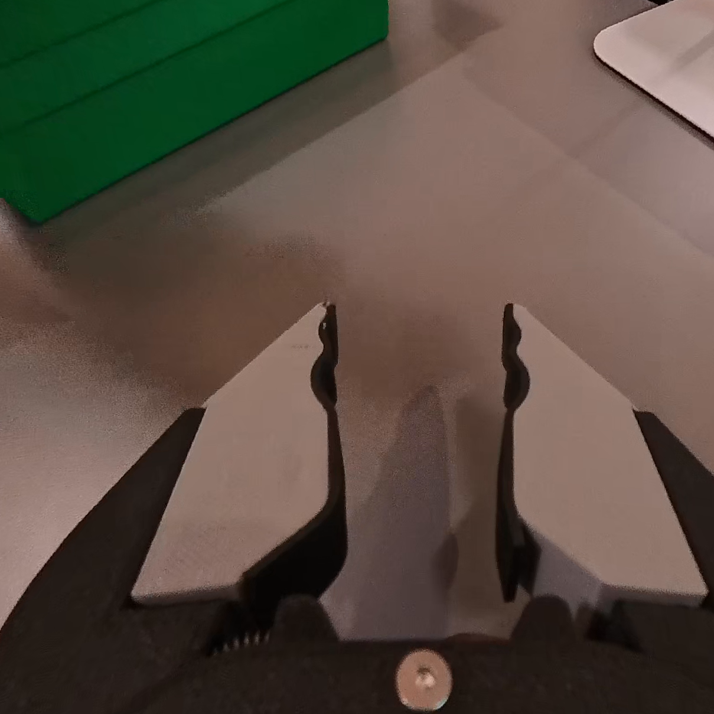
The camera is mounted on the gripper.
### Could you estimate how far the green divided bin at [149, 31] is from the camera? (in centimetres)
25.6 cm

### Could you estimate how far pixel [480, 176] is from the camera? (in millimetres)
265 mm

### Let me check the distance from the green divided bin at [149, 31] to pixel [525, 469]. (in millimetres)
288 mm

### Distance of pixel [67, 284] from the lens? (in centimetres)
27.4 cm

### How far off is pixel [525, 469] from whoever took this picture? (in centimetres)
7.7 cm

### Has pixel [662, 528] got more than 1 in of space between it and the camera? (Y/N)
Y

